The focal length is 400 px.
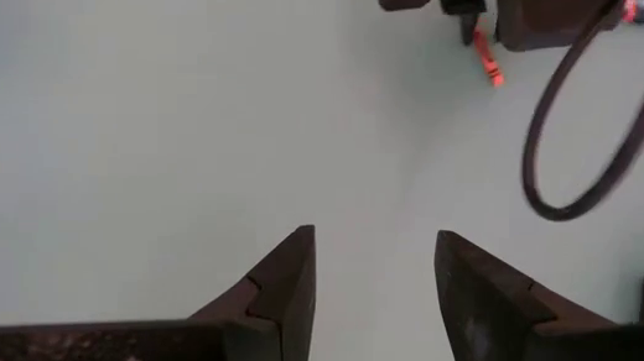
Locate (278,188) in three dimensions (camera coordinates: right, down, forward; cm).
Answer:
(-3.6, 0.7, 33.4)

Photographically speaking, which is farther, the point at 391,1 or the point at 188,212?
the point at 188,212

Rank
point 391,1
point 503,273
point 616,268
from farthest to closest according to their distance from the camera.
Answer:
point 616,268 → point 391,1 → point 503,273

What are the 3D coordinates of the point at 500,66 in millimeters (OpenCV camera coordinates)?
(151, -97, 332)

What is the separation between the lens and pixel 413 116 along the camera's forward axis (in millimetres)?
332

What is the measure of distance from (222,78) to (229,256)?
150 mm

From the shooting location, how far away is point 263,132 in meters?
0.337

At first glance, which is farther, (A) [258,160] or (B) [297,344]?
(A) [258,160]

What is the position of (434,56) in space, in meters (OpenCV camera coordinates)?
(0.095, -0.105, 0.335)

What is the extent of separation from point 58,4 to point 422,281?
1.283 feet

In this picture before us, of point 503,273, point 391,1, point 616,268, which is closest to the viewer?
point 503,273

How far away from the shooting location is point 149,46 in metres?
0.346

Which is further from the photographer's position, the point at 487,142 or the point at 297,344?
the point at 487,142

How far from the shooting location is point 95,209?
339 millimetres

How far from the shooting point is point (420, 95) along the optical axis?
33.3 centimetres

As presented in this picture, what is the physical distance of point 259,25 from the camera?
343mm

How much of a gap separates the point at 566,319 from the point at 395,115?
0.927ft

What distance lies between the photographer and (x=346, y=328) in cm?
32.5

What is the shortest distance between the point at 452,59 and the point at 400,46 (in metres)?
0.045

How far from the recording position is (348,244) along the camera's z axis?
329 mm

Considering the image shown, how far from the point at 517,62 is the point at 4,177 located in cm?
44.5

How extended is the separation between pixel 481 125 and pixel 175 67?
0.263 metres

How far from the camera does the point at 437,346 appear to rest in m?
0.321
